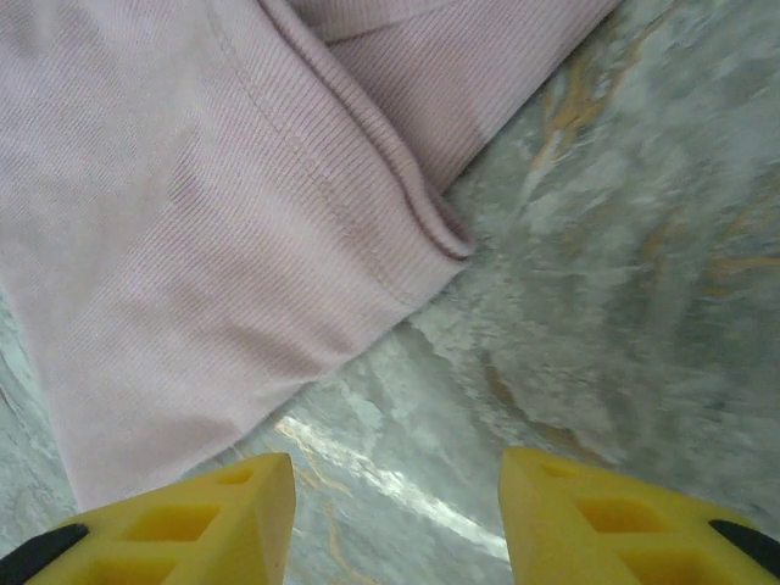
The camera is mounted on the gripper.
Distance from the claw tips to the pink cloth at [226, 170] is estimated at 9.8 cm.
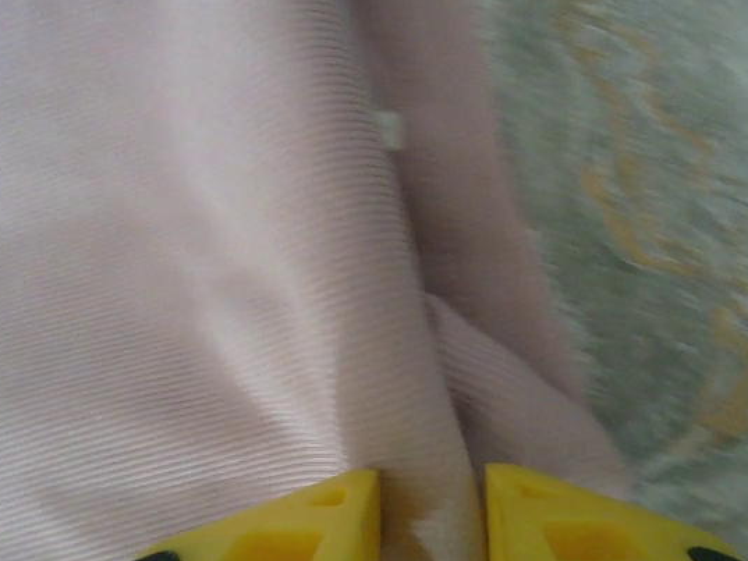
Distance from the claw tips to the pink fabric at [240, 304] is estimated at 6.0 cm.
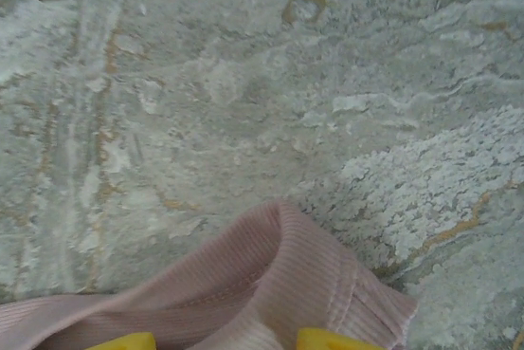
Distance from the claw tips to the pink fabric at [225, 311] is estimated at 3.6 cm.
